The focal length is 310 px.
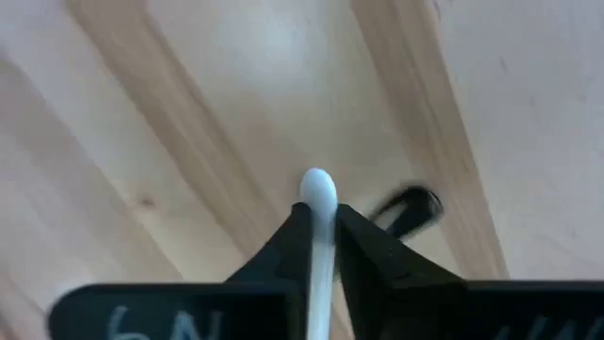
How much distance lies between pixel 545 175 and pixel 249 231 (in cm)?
10.2

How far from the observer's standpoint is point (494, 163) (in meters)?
0.10

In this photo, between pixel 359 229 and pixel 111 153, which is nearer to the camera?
pixel 359 229

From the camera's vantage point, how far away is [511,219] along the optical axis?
10.5cm

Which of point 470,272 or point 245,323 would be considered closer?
point 245,323

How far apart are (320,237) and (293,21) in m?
0.07

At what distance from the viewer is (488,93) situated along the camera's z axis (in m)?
0.09

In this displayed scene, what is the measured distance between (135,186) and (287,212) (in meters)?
0.06

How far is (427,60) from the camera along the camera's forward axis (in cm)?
8.7

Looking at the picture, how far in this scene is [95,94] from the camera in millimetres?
102

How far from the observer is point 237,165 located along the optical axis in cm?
10.8

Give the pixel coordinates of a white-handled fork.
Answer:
(317, 227)

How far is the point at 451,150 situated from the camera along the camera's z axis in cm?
9.7

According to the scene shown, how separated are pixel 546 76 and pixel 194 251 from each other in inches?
5.24

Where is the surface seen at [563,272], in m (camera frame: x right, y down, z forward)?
(0.096, 0.037, 0.111)

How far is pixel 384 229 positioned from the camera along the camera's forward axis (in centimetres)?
11.1

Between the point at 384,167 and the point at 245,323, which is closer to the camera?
the point at 245,323

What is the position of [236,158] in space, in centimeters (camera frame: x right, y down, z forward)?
(-2.2, -0.4, 10.6)
